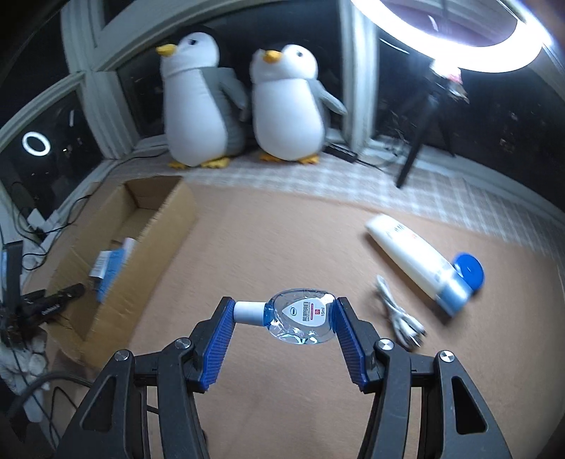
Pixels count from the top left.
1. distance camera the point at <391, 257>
The point at <391, 257> sits 8.6 inches from the camera.
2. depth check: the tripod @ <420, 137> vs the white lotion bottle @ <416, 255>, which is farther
As for the tripod @ <420, 137> and the white lotion bottle @ <416, 255>, the farther away is the tripod.
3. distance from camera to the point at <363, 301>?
The photo places the point at <363, 301> at a depth of 8.0 inches.
